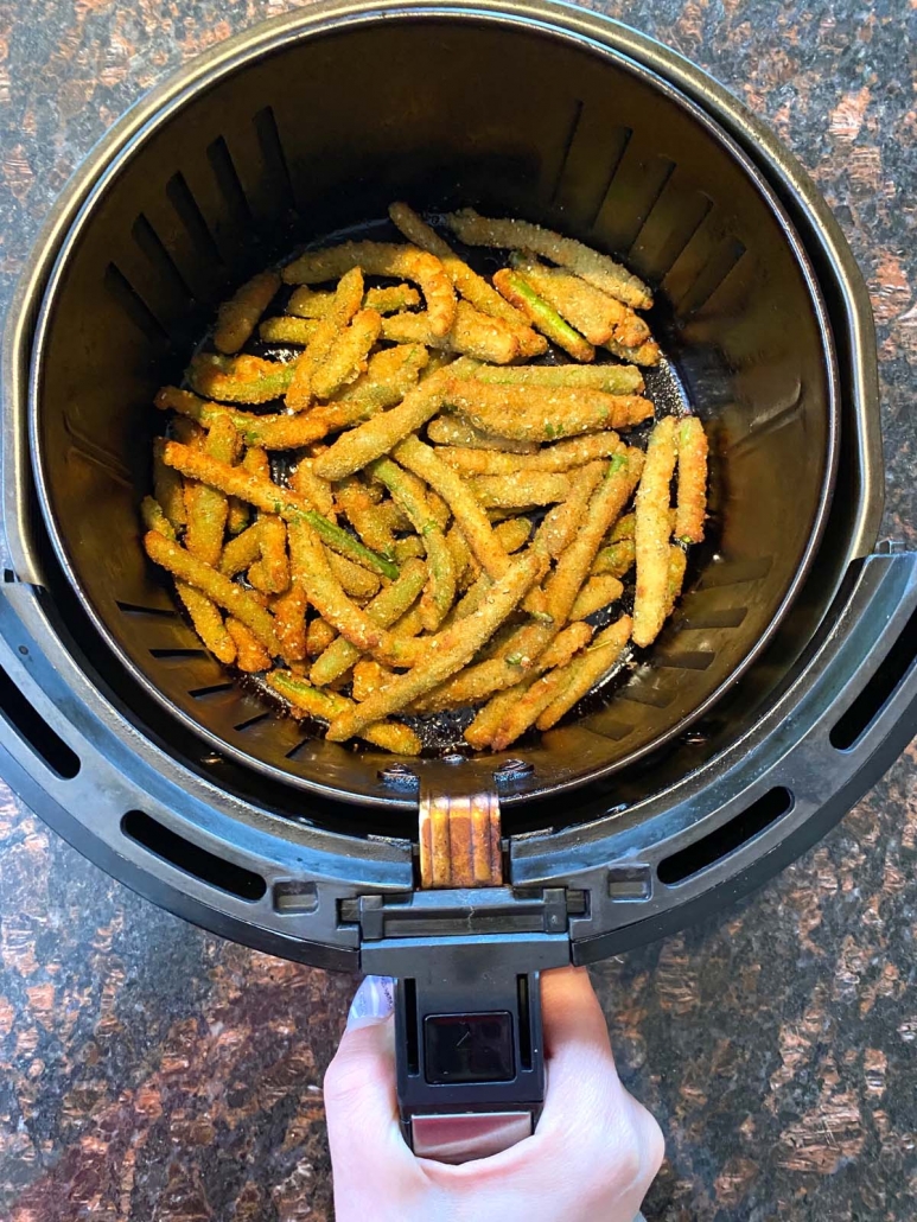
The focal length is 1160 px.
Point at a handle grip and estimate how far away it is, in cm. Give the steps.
Pixel: (469, 1035)
Edges: (466, 1159), (471, 935)
Span in the image = √((471 − 466)² + (1159 − 935)²) = 224 px
Actual span ≈ 5.0 cm
Depth = focal length × actual span / span in the image = 1160 × 5.0 / 224 = 25.9 cm
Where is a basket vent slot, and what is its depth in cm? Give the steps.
Pixel: (192, 857)
Edges: (122, 819), (263, 895)
Span in the image = √((263 − 122)² + (895 − 819)²) = 160 px
Actual span ≈ 3.8 cm
Depth = focal length × actual span / span in the image = 1160 × 3.8 / 160 = 27.6 cm
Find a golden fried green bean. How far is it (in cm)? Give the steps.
Pixel: (274, 502)
Edges: (166, 444), (396, 568)
Span in the image = √((396 − 166)² + (568 − 444)²) = 261 px
Actual span ≈ 7.9 cm
Depth = focal length × actual span / span in the image = 1160 × 7.9 / 261 = 35.1 cm
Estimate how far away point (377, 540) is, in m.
0.362
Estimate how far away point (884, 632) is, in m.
0.272
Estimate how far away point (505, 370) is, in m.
0.360
